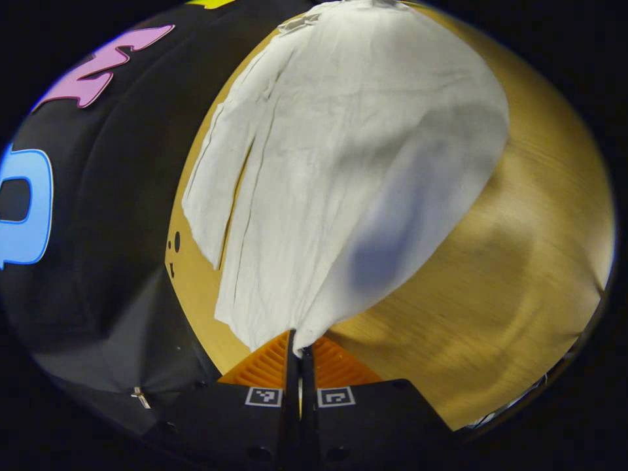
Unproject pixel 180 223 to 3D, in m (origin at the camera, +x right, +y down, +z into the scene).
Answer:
(-0.313, -0.034, 0.419)

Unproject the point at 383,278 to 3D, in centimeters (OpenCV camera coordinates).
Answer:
(4.1, 2.8, 11.5)

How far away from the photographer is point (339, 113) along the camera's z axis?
14.8 centimetres

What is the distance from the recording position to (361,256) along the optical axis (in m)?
0.12

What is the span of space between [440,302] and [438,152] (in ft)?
0.31

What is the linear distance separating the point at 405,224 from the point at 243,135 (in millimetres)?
253

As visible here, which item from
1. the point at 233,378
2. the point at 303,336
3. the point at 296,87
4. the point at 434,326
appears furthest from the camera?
the point at 296,87

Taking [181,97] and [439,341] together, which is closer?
[439,341]

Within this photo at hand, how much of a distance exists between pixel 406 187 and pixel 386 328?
0.316 ft

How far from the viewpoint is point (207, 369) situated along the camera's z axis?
1.564 feet

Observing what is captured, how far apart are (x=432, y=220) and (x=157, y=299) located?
2.318 feet

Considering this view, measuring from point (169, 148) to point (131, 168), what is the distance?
0.12 metres

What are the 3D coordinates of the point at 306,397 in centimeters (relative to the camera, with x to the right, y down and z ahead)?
(-0.2, 7.8, 6.4)

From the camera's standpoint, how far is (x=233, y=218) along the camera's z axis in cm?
24.1

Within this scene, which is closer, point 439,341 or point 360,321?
point 439,341

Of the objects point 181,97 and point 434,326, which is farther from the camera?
point 181,97

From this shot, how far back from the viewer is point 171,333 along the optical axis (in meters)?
0.48

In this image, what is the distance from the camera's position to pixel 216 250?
10.48 inches

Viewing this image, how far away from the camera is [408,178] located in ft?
0.34

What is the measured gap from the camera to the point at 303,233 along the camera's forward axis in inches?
6.44

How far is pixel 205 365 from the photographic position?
0.48m

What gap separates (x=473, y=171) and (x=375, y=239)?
74mm

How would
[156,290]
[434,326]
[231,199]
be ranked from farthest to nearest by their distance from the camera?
1. [156,290]
2. [231,199]
3. [434,326]
